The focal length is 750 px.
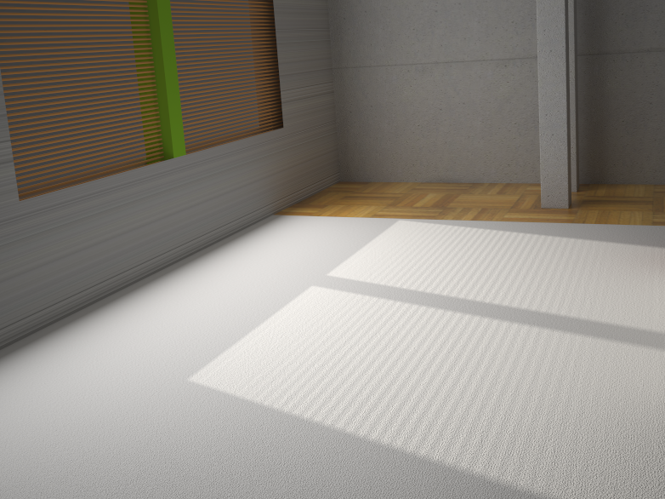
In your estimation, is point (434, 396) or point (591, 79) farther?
point (591, 79)

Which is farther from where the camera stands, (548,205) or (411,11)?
(411,11)

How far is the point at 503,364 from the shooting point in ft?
10.1

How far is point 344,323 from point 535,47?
3.66 meters

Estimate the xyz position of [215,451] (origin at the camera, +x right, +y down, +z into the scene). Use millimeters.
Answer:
(-389, 670, 2610)

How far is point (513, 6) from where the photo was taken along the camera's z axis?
616 centimetres

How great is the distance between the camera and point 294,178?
20.9 ft

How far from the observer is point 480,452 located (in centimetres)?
247

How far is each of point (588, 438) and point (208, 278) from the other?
2580mm

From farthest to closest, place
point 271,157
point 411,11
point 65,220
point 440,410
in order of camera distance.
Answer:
point 411,11
point 271,157
point 65,220
point 440,410

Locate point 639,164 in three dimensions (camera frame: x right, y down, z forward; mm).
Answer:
(2551, -698, 6126)

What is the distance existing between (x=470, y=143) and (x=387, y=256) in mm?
2382

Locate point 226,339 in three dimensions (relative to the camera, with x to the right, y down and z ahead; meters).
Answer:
(-0.49, 0.41, 3.57)

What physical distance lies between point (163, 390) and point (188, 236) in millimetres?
2029

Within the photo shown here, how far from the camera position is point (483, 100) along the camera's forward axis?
21.3 ft

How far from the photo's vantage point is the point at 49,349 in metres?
3.62

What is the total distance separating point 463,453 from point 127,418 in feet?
4.09

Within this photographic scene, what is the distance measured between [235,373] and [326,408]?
1.73ft

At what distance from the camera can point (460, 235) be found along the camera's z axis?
5.03m

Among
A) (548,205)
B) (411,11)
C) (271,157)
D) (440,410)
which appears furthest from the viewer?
(411,11)

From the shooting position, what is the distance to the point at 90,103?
13.7ft

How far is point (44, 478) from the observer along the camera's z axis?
2.54m

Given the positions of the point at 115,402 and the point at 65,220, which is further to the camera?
the point at 65,220
